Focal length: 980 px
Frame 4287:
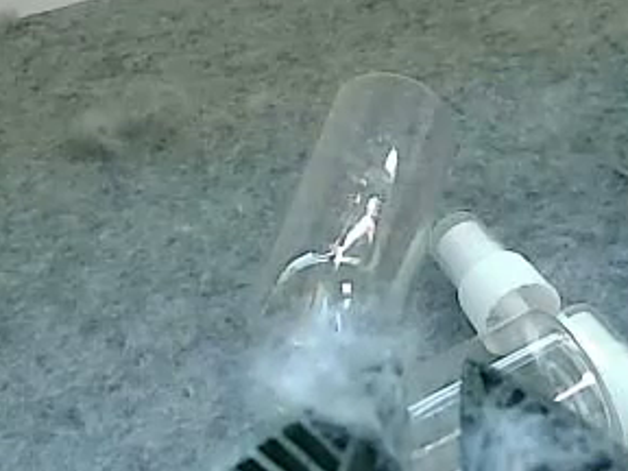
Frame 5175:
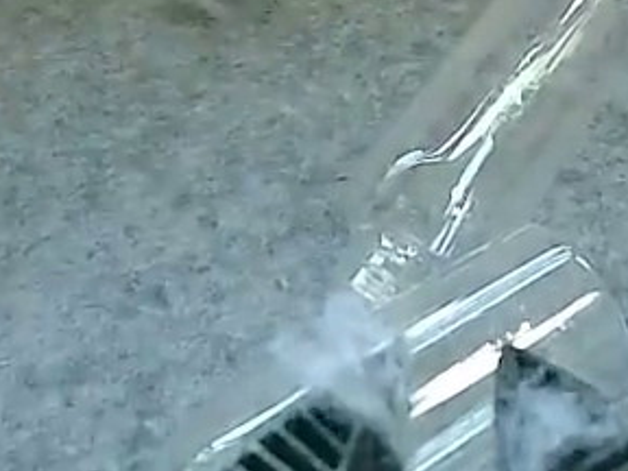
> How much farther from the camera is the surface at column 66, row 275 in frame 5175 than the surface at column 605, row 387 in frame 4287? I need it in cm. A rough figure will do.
4
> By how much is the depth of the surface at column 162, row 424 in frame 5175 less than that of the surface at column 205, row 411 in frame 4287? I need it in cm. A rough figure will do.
4
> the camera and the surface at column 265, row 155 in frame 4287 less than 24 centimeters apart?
no
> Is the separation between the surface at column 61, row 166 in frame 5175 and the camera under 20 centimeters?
no
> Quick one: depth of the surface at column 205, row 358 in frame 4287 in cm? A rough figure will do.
28
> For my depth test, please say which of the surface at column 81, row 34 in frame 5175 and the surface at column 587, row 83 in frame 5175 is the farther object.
surface at column 81, row 34 in frame 5175
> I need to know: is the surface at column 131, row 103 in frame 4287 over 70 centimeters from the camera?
no
